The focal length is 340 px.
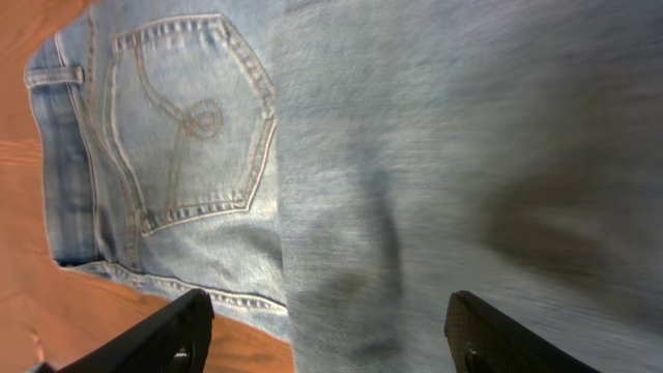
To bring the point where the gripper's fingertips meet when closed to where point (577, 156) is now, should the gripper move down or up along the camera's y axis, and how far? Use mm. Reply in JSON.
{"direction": "up", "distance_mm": 44}

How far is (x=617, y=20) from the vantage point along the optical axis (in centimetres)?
9.7

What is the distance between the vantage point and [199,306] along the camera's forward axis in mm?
88

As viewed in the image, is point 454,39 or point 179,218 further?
point 179,218

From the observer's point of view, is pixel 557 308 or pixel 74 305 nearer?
pixel 557 308

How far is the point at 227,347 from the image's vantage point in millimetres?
279

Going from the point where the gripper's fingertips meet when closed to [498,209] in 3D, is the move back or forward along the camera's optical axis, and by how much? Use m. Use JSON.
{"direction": "forward", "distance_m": 0.029}

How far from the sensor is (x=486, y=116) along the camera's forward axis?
0.389 ft

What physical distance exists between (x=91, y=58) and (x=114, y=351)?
26.6 centimetres

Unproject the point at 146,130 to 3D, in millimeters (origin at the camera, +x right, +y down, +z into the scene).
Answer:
(-129, -39, 238)

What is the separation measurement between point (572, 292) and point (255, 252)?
16.2 cm

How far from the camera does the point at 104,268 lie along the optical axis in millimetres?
299

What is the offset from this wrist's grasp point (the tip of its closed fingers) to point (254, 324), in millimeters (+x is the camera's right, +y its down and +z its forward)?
(-51, 62, 138)

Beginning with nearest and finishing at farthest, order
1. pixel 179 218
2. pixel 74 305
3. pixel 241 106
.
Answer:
1. pixel 241 106
2. pixel 179 218
3. pixel 74 305

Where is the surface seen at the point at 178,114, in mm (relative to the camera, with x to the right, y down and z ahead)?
(-97, -46, 217)

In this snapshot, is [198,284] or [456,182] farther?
[198,284]

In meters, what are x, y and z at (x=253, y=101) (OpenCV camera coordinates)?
(-0.042, -0.047, 0.187)

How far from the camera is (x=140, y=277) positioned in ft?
0.924

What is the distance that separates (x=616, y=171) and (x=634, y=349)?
6.1 cm

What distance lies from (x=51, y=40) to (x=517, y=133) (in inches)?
13.65

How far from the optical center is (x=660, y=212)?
0.101 meters

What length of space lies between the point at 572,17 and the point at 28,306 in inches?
32.55

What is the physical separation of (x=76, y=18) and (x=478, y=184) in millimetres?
329

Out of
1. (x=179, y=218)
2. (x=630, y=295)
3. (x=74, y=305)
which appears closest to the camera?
(x=630, y=295)

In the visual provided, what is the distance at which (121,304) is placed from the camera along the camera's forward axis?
0.383 meters

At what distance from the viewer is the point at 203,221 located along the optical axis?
231mm

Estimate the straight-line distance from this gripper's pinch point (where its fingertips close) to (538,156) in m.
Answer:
0.087
